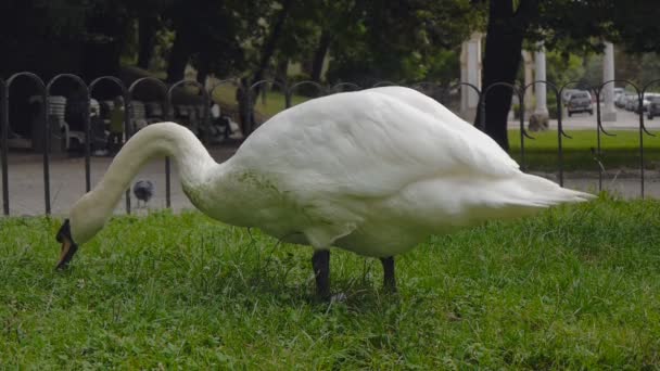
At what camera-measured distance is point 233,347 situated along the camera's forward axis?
4.59 m

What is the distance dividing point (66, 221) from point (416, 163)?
7.14 feet

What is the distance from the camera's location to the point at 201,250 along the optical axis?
659cm

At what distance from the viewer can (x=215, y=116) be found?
25.1m

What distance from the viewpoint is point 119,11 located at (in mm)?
20094

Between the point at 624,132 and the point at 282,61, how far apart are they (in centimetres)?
1168

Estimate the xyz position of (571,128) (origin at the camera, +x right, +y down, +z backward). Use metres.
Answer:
(9.06, -2.14, -38.94)

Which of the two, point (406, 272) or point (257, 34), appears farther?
point (257, 34)

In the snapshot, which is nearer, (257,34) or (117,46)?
(117,46)

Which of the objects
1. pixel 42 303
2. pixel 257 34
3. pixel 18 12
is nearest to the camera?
pixel 42 303

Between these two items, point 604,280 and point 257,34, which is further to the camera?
point 257,34

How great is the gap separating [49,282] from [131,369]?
1.68 m

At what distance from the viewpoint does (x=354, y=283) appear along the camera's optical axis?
573cm

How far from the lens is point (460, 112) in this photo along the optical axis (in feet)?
143

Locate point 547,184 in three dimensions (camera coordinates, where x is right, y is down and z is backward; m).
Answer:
(1.02, 0.00, -4.86)

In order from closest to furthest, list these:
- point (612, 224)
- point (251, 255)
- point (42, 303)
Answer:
point (42, 303), point (251, 255), point (612, 224)

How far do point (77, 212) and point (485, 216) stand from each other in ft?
7.61

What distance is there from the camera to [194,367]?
4.33m

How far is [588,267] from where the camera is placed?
6.33 metres

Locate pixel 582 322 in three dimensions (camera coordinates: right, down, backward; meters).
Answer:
(1.23, 0.67, -5.05)

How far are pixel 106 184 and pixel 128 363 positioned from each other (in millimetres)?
1612

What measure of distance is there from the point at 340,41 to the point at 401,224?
26824mm

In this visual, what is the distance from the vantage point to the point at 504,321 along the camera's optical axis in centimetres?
509
